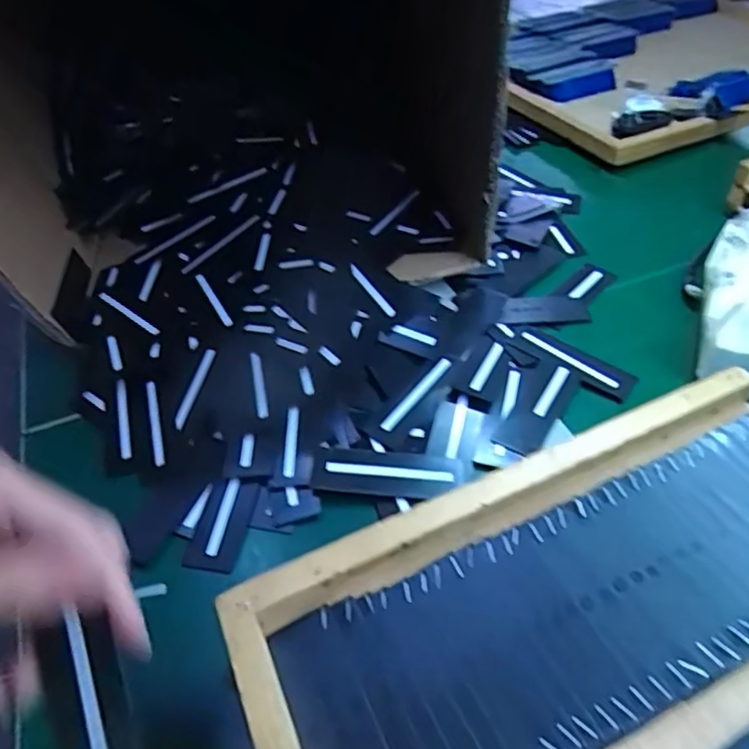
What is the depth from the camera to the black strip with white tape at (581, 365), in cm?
44.8
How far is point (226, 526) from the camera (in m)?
0.364
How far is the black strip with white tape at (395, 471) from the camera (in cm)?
37.9
